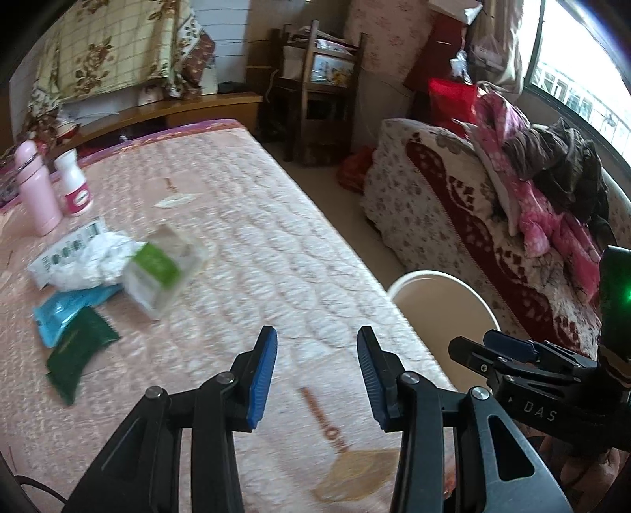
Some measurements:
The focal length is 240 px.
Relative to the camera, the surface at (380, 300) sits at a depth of 24 cm.
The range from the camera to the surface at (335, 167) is 143 cm.
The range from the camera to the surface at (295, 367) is 18 cm.
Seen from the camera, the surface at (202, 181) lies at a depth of 34 cm.
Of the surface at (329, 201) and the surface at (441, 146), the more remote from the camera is the surface at (329, 201).
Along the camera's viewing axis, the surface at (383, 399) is 7 cm out.
